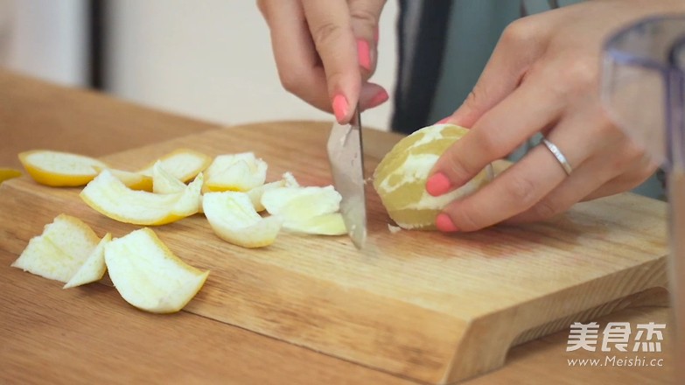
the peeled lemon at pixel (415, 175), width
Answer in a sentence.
Measured across, the peeled lemon at pixel (415, 175) comes to 5.5 centimeters.

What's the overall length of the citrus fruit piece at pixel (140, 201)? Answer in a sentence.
The real-world length of the citrus fruit piece at pixel (140, 201) comes to approximately 5.8 centimeters.

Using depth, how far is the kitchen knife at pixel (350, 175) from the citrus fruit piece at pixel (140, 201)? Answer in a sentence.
The distance of the kitchen knife at pixel (350, 175) from the citrus fruit piece at pixel (140, 201) is about 10.5 centimeters.

